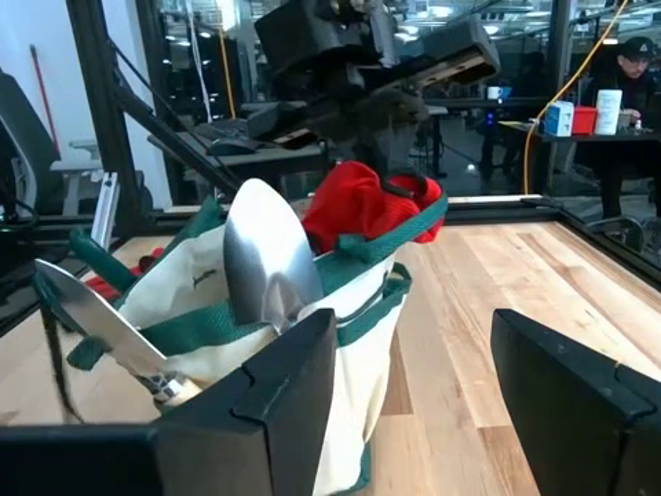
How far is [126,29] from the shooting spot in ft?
11.29

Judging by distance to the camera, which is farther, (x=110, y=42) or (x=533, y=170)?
(x=533, y=170)

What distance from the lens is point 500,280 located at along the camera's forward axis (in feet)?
1.81

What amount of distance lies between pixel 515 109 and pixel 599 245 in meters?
3.24

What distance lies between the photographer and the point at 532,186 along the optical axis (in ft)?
9.08

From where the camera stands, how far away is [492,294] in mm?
516

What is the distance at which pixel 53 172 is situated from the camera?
2.17 metres

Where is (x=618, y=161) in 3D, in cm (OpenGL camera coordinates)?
(170.1, 51.0, -247.2)

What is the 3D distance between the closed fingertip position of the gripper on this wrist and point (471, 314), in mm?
393

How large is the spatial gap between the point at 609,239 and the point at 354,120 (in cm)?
50.8

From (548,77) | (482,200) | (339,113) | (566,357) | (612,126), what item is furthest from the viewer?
(548,77)

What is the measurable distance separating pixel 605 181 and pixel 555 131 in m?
0.62

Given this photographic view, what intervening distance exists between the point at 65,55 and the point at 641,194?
4321 millimetres

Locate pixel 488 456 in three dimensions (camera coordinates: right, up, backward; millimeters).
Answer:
(109, -144, -297)

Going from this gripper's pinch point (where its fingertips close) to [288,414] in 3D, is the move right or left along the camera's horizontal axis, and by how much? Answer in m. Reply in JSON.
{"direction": "left", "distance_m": 0.029}

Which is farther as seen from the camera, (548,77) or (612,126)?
(548,77)

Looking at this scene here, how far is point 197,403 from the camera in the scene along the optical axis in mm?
65

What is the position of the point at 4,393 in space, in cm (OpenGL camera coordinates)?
(-27.2, -12.2, -40.6)

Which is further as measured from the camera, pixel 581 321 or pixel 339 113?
pixel 581 321

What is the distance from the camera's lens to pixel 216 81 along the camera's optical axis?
360.8cm

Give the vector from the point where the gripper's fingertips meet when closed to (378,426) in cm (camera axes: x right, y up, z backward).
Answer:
(1.3, -11.3, -22.2)

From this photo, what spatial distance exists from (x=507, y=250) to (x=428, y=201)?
427 mm

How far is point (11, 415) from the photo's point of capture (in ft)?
1.24

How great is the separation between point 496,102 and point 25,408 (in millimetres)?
3741

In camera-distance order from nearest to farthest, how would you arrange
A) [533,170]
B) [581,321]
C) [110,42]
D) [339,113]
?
[339,113] → [581,321] → [110,42] → [533,170]

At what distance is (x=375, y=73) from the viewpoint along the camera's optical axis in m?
0.29

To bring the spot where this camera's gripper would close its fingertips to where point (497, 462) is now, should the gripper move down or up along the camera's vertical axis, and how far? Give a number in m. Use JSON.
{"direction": "down", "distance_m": 0.126}
